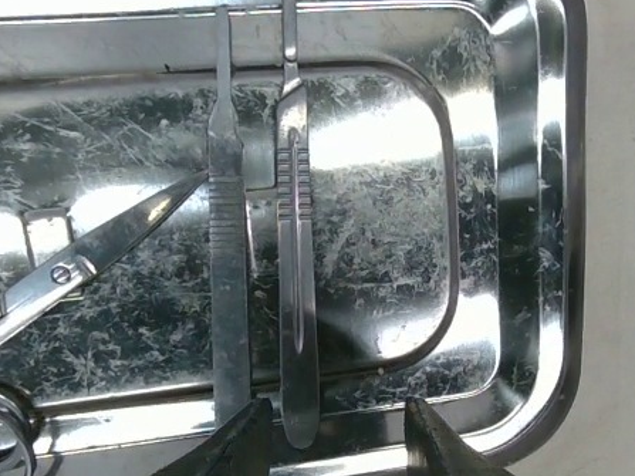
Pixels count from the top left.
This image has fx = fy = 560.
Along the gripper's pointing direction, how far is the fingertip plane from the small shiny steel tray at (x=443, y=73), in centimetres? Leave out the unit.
8
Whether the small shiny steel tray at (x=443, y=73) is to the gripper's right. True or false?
true
